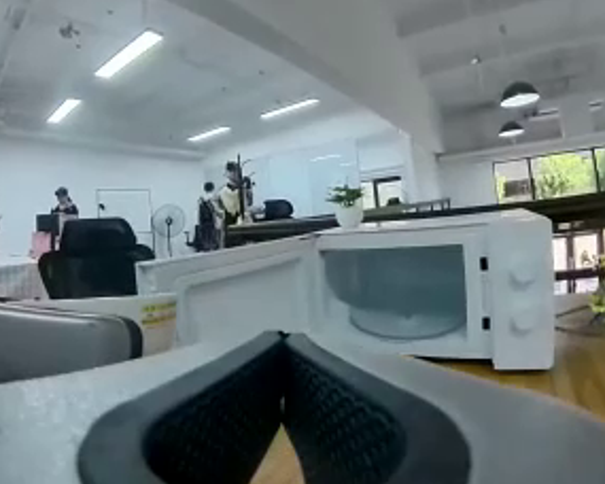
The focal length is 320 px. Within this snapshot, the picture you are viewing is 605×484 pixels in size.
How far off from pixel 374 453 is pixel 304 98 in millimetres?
5471

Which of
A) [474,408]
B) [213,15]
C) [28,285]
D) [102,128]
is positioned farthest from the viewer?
[102,128]

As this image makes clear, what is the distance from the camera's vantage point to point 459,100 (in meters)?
5.253

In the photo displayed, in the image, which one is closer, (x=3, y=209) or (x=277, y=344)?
(x=277, y=344)

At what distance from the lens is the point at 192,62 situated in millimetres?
3868

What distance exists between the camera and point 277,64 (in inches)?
165.01

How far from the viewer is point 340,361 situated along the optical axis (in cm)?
9.4

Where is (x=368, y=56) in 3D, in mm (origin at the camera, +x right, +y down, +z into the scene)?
(690, -1859, 2861)

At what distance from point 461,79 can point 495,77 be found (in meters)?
0.597

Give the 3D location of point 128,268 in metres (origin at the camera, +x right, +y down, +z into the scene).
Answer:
(-0.783, 0.140, 1.358)

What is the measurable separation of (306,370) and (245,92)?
5.468 m

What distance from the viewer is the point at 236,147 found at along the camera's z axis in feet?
18.438

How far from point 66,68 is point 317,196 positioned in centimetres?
437.3

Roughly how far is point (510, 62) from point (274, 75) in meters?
3.790

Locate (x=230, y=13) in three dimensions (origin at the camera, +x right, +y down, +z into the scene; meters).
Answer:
(-0.395, -1.233, 1.440)

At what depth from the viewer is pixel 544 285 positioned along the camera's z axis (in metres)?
0.427

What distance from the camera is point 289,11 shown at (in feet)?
5.772

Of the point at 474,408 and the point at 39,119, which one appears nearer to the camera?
the point at 474,408

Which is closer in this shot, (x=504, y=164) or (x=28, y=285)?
(x=28, y=285)

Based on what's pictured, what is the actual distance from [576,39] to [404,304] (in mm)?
5570

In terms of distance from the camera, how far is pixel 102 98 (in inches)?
172.33

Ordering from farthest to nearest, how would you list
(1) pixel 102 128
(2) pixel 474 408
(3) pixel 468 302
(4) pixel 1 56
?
1. (1) pixel 102 128
2. (4) pixel 1 56
3. (3) pixel 468 302
4. (2) pixel 474 408

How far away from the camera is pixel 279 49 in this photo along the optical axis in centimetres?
189.6
